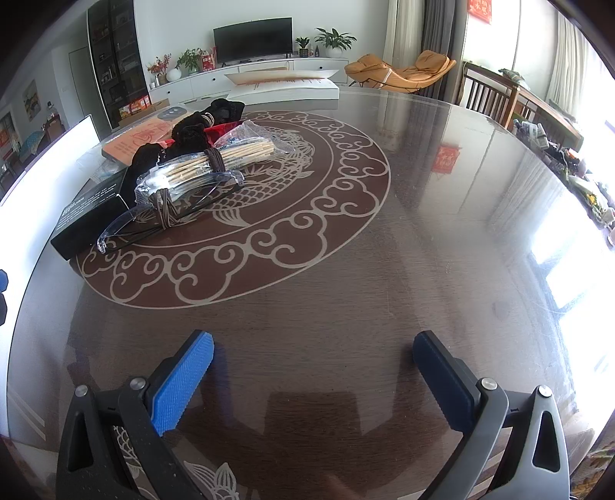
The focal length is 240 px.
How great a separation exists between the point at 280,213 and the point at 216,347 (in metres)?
0.103

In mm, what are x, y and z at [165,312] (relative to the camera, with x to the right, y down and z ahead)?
(-89, 29, 123)

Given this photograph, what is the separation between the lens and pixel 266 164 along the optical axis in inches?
8.32

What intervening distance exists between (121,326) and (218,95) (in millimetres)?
2990

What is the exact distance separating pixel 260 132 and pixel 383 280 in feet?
0.595

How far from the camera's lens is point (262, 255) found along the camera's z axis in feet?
0.482

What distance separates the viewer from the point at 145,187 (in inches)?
5.83

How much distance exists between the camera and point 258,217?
0.548 ft

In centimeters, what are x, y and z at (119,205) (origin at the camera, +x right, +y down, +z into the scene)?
(-16.3, -4.9, 14.8)

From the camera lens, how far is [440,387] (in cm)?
7.7

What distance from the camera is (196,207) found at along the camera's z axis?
17.5 cm

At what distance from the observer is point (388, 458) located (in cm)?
7.8

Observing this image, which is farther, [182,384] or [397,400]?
[397,400]

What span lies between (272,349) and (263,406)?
0.030 m

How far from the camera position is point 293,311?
0.125 m

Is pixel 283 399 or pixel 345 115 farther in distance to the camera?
pixel 345 115

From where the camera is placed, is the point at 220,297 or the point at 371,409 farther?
the point at 220,297

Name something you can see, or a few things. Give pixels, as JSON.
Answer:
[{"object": "glass-topped table", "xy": [423, 215]}, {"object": "glasses", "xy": [162, 215]}]
